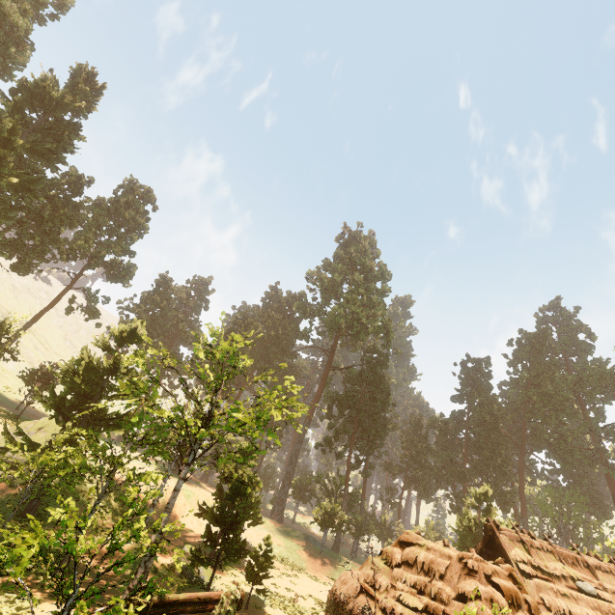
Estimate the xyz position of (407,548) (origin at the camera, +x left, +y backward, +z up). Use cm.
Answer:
(-400, -1225, -959)

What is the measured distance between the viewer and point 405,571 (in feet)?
38.3

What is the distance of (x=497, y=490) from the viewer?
47783 millimetres

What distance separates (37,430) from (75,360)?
7.77 m

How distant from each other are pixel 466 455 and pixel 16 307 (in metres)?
104

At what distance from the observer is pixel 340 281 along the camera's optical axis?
190 feet

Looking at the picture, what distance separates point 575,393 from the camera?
54666 mm

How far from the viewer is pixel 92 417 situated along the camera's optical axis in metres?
23.8

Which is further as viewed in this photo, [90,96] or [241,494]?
[90,96]

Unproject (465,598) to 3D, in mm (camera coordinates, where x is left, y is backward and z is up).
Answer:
(-5205, -10127, -9542)

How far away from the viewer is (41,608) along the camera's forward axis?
11.8 m

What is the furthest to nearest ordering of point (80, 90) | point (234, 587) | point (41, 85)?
point (80, 90)
point (41, 85)
point (234, 587)

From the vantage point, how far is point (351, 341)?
198ft

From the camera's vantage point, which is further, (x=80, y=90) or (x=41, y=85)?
(x=80, y=90)

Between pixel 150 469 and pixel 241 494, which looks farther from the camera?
pixel 150 469

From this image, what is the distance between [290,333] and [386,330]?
17428 millimetres

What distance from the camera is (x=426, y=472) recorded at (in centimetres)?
5431

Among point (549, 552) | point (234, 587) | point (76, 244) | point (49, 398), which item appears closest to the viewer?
point (234, 587)

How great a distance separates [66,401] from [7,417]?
7870 millimetres

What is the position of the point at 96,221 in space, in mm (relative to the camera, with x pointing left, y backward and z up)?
(26725, -39093, 10860)

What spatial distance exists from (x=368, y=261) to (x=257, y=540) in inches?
1785

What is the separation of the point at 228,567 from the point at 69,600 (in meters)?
22.5

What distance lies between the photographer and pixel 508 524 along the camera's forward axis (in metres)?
25.6
